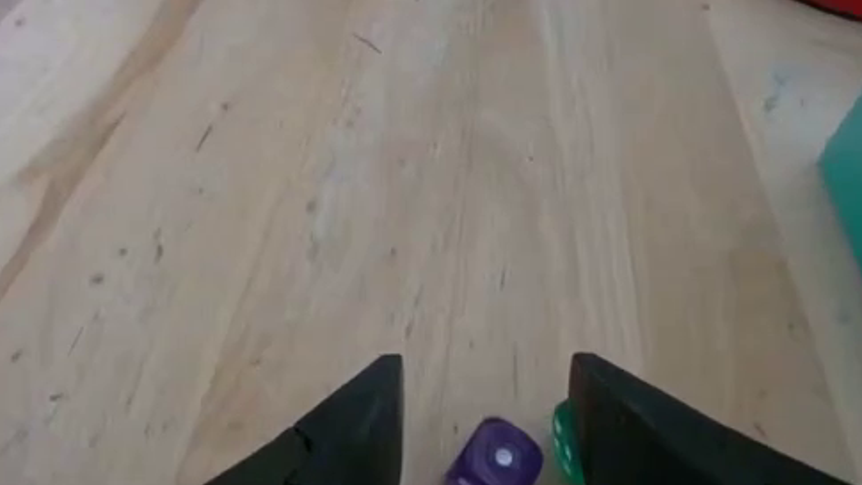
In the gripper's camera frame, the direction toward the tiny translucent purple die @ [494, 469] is down.
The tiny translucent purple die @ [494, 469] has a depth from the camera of 0.103 metres.
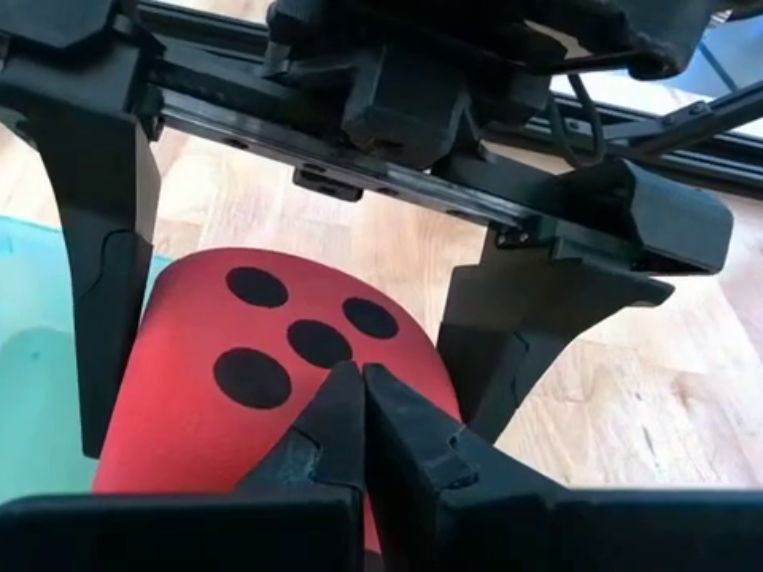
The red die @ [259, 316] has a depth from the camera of 0.119 metres.
